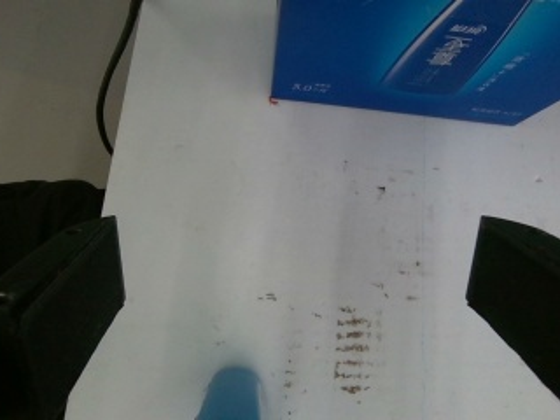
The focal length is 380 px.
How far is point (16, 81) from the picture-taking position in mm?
1046

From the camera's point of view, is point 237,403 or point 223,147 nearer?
point 237,403

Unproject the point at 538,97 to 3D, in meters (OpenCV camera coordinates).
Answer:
(0.217, -0.095, 0.330)

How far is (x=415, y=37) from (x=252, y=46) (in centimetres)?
17.5

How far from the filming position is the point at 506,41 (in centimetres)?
26.4

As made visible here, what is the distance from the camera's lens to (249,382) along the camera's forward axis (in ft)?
0.962

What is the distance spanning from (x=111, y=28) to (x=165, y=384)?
1111 millimetres

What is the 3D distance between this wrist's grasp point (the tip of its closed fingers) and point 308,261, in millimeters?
239

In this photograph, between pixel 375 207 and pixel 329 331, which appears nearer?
pixel 329 331

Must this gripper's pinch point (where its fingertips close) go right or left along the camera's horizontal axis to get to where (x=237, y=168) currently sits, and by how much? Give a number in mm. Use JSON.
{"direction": "left", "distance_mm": 44}

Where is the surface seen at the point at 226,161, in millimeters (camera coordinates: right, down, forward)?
(-51, -46, 360)

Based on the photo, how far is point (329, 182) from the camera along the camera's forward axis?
0.364m

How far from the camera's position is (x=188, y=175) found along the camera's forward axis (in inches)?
13.99

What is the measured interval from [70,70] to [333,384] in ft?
3.695

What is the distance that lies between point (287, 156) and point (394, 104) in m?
0.112

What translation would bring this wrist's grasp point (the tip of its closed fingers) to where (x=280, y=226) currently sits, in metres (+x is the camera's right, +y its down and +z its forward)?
(-0.002, 0.009, 0.239)

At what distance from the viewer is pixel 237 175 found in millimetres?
358

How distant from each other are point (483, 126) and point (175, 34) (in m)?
0.323

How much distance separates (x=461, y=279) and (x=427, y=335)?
6.0 cm

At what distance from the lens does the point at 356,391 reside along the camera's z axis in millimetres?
329

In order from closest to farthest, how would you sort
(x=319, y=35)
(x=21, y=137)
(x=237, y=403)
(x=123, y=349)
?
1. (x=237, y=403)
2. (x=319, y=35)
3. (x=123, y=349)
4. (x=21, y=137)

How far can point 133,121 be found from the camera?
36.2 centimetres

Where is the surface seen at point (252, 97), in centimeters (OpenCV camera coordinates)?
(-2.7, -11.2, 37.5)

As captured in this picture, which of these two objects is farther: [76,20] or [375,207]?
[76,20]

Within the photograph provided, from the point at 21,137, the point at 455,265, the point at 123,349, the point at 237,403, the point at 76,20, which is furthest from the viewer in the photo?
the point at 76,20

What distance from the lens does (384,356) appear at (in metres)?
0.337

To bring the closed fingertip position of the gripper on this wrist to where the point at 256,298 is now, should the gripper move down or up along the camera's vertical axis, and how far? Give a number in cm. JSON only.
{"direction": "down", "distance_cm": 7.2}
